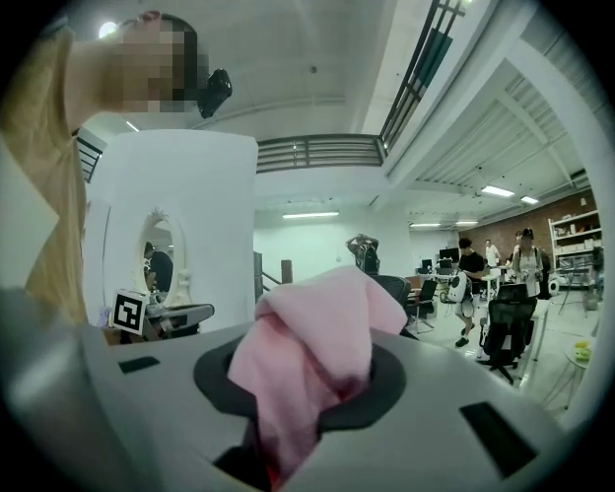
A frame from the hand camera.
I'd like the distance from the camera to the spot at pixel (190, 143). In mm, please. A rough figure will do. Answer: 868 mm
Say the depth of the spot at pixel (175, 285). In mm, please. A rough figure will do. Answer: 688 mm
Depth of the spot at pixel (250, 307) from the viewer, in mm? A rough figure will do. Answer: 745 mm
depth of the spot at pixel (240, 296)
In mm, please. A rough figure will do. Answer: 742 mm
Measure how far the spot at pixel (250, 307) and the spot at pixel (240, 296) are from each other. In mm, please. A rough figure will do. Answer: 79 mm
